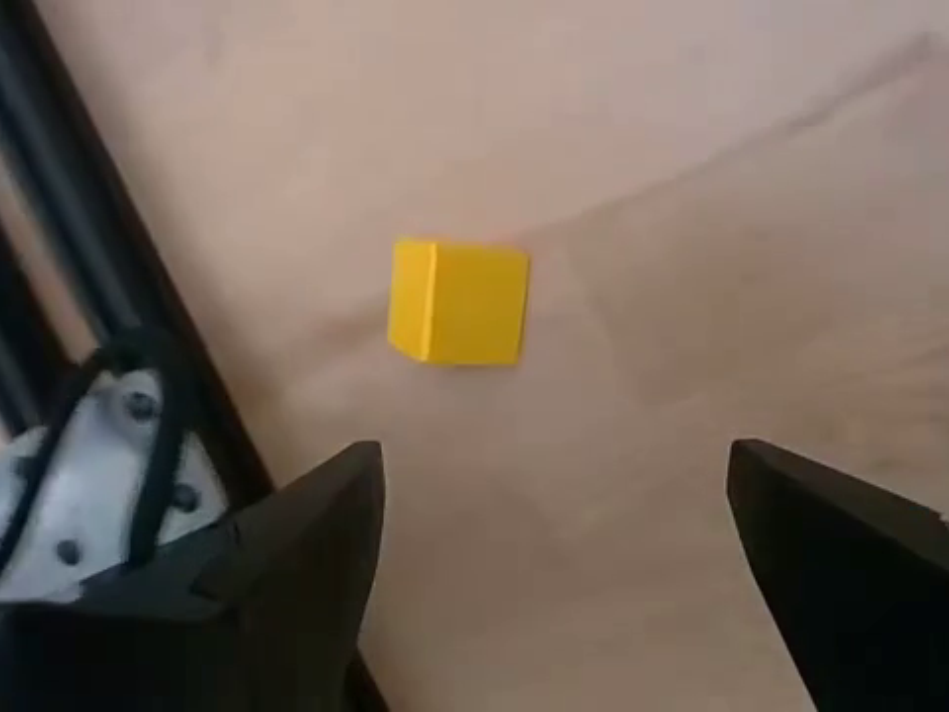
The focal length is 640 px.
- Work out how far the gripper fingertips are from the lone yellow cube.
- Close to 2.9 inches.
